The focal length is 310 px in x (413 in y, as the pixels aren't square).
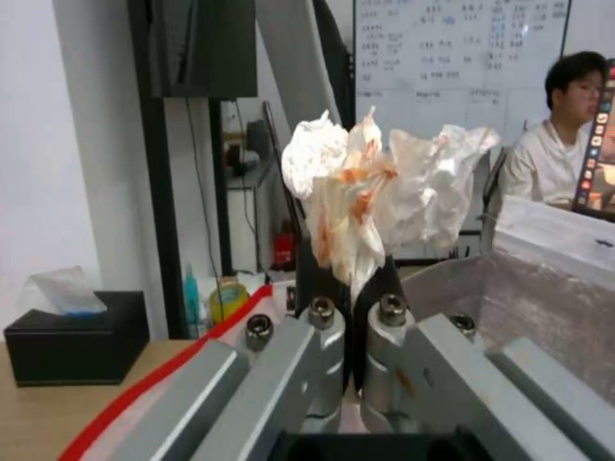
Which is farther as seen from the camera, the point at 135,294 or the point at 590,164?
the point at 590,164

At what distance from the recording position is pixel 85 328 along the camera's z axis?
22.80 inches

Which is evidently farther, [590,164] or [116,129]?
[590,164]

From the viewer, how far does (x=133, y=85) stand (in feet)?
2.597

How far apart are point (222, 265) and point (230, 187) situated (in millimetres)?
460

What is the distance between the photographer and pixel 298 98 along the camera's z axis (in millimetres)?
1682

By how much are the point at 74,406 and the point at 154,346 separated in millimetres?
167

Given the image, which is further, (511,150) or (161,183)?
(511,150)

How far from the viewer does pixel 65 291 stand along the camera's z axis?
580 mm

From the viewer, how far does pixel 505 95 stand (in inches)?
98.99

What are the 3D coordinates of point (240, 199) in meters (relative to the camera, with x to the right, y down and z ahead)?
(-0.384, -0.137, 1.784)

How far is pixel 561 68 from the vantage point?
1597 millimetres

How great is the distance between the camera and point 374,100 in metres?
2.519

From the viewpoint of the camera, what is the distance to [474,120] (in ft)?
8.331

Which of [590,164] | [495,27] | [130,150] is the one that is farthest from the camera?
[495,27]

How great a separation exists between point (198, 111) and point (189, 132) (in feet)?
0.321

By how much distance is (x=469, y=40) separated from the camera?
7.882 ft

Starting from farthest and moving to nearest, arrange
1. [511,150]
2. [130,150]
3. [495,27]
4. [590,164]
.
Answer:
[495,27] > [511,150] > [590,164] > [130,150]

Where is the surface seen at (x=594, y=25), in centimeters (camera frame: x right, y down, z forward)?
(220.4, -119.3, 238.0)

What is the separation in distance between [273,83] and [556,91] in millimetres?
2009

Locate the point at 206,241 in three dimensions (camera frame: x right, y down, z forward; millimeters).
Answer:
(-432, 31, 1331)

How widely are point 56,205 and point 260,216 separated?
134.0cm

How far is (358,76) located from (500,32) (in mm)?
1124
